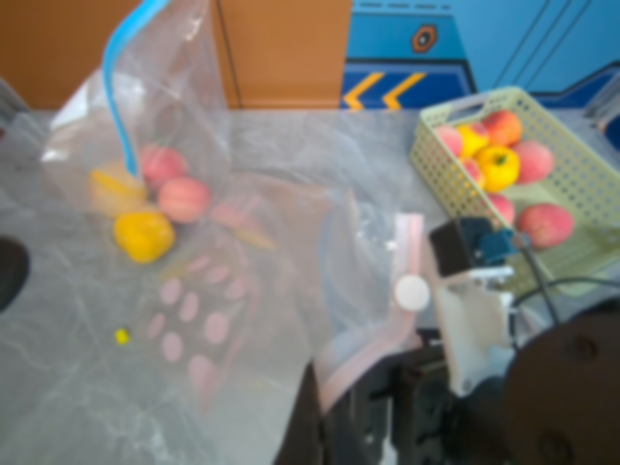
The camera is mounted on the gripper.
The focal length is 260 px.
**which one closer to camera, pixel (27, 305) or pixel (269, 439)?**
pixel (269, 439)

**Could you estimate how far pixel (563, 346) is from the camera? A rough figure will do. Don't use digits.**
eight centimetres

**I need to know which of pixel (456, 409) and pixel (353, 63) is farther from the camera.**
pixel (353, 63)

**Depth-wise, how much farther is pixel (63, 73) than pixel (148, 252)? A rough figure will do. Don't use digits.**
thirteen centimetres

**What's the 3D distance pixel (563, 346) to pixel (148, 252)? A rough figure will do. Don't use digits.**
thirty-eight centimetres

